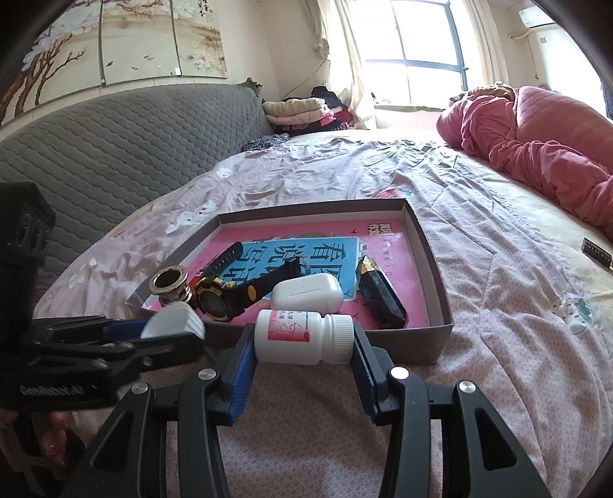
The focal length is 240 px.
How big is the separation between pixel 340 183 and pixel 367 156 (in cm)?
25.3

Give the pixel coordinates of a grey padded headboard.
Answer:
(115, 146)

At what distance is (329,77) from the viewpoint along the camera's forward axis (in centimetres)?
200.3

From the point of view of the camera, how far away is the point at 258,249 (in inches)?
12.01

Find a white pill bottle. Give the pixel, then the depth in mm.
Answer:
(303,337), 102 mm

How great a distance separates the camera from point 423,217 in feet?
1.024

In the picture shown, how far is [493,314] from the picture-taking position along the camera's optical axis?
0.158 meters

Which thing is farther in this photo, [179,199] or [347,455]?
[179,199]

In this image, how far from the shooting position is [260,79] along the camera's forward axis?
190.6 centimetres

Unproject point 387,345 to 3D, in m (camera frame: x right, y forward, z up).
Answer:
(0.052, 0.135, -0.048)

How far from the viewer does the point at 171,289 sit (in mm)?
189

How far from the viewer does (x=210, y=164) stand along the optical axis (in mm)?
1095

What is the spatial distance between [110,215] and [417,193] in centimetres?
91.4

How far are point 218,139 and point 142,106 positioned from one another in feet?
1.750

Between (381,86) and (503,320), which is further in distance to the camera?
(381,86)

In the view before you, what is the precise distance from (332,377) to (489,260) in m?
0.219

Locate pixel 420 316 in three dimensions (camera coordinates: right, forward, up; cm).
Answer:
(9.1, 16.6, -3.8)

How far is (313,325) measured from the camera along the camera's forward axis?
0.104 m

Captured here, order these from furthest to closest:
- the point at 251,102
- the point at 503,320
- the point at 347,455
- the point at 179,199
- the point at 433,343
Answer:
1. the point at 251,102
2. the point at 179,199
3. the point at 503,320
4. the point at 433,343
5. the point at 347,455
